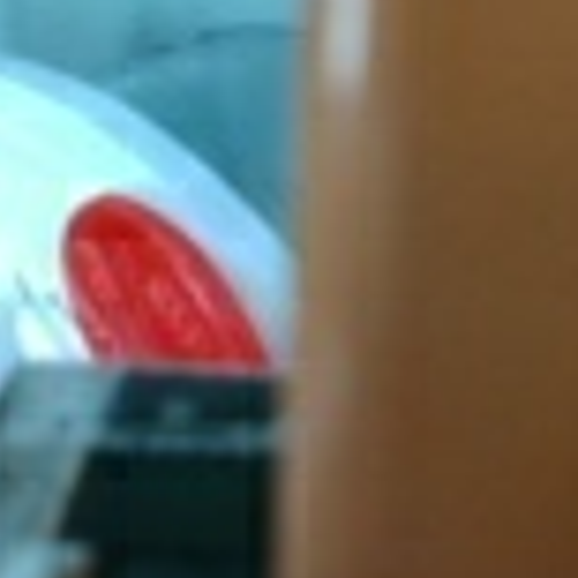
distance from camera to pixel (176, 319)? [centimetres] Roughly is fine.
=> 19 cm
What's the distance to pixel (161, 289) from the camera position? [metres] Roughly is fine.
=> 0.19 m
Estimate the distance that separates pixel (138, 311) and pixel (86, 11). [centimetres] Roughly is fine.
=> 18 cm
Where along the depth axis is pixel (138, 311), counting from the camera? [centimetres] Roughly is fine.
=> 20 cm
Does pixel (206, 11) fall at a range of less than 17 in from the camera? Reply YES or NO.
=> YES
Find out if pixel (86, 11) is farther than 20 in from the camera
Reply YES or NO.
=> NO
